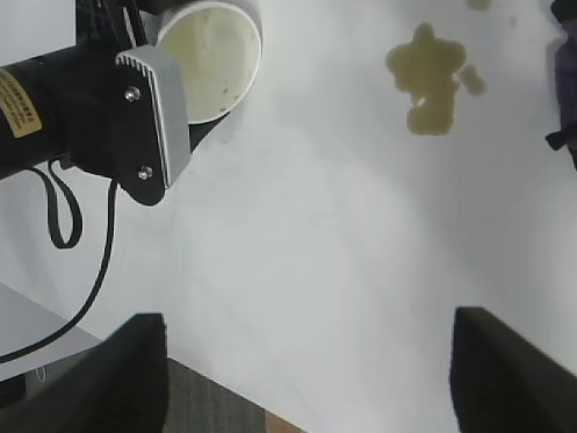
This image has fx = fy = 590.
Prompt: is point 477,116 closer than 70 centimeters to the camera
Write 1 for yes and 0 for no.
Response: 1

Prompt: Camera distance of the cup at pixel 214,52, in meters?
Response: 0.42 meters.

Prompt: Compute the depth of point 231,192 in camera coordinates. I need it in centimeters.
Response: 47 centimeters.

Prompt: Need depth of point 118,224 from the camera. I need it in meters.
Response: 0.59 meters.

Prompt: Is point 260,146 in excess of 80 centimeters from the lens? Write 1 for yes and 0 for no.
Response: 0

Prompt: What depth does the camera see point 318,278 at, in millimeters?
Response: 417 millimeters.

